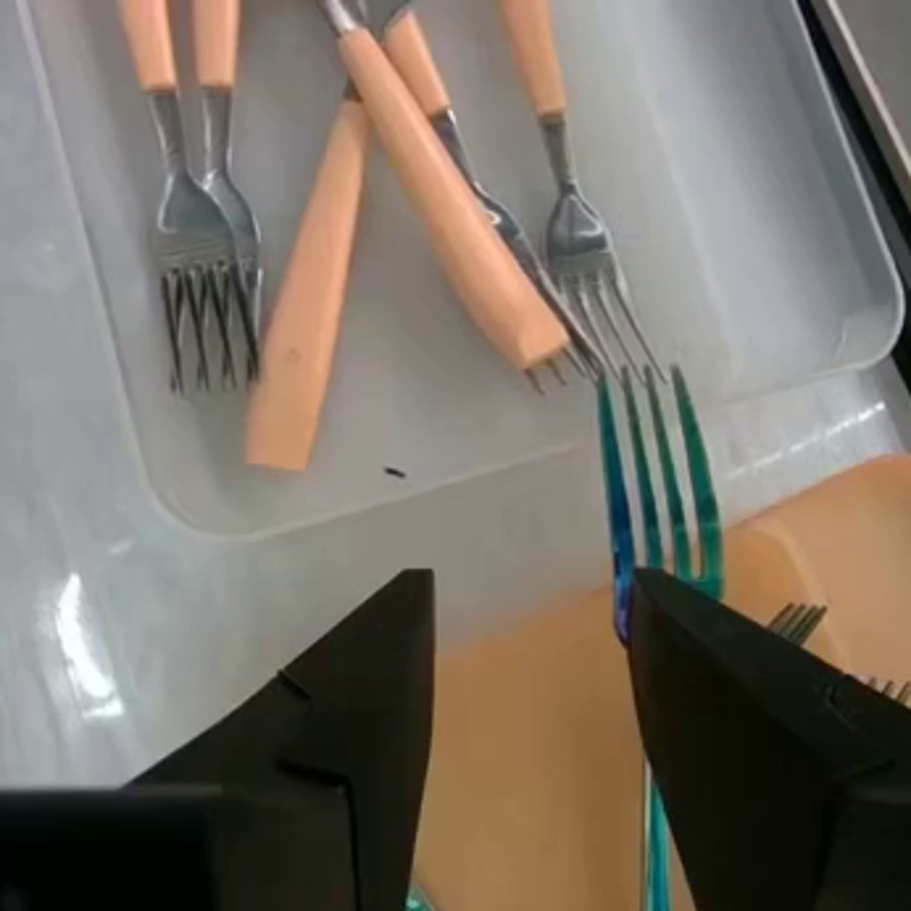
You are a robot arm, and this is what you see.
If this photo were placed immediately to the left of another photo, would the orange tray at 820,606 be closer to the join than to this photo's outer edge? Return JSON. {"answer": "yes"}
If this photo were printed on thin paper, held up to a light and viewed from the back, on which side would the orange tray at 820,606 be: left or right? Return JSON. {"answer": "left"}
